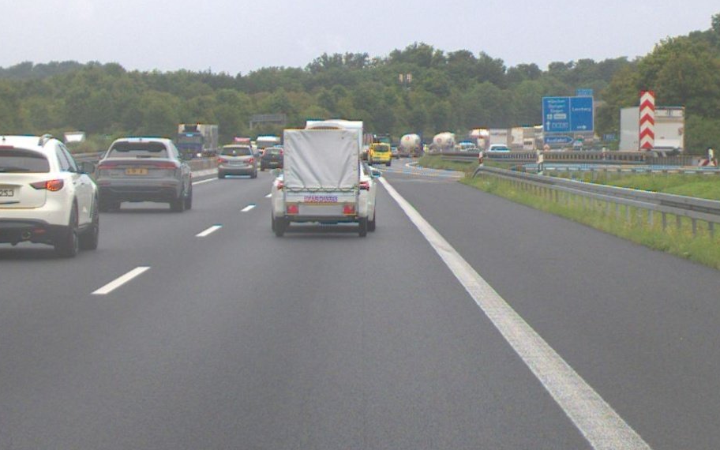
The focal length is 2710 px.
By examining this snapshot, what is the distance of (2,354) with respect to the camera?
757 inches

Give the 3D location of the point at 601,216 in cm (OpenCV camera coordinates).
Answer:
(507, -18, 5662)

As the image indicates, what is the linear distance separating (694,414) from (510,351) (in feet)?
15.2

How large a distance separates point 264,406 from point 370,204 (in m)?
28.1

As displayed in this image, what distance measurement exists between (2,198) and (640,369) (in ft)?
58.9

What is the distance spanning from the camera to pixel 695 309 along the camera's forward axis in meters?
24.9

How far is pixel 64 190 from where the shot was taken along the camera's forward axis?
34.9 meters

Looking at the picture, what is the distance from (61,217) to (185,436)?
2082cm

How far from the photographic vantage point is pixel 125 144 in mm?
60622

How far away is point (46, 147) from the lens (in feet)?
116

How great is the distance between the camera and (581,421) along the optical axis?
47.9 ft

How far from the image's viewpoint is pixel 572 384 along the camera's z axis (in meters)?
17.1

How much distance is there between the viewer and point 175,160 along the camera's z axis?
60.7 metres

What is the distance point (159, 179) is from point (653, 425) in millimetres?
46445

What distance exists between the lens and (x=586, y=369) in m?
18.2

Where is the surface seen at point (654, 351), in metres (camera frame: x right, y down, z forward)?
(2.15, 0.92, 19.77)

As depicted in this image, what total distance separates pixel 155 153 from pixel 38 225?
26.1 m

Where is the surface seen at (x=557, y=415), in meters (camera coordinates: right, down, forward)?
(1.11, 1.06, 15.21)
